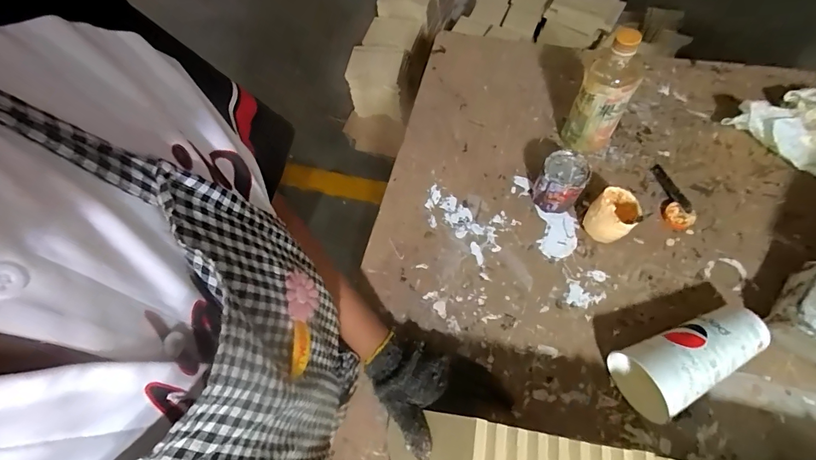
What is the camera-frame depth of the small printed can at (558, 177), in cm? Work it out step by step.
Opposite edges: (575, 151), (547, 212)
Actual size across the view ~ 9.6 cm
Apparent size = sqrt((575 - 547)**2 + (212 - 151)**2) = 67 px
Focal length ~ 400 px
Distance = focal length * actual size / apparent size = 400 * 9.6 / 67 = 57.3 cm
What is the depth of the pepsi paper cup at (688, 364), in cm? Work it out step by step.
Opposite edges: (627, 402), (750, 310)
Actual size across the view ~ 17.9 cm
Apparent size = sqrt((750 - 627)**2 + (402 - 310)**2) = 154 px
Distance = focal length * actual size / apparent size = 400 * 17.9 / 154 = 46.5 cm
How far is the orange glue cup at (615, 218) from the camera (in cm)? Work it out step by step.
Opposite edges: (632, 193), (591, 237)
Actual size across the view ~ 8.4 cm
Apparent size = sqrt((632 - 591)**2 + (237 - 193)**2) = 60 px
Distance = focal length * actual size / apparent size = 400 * 8.4 / 60 = 56.0 cm
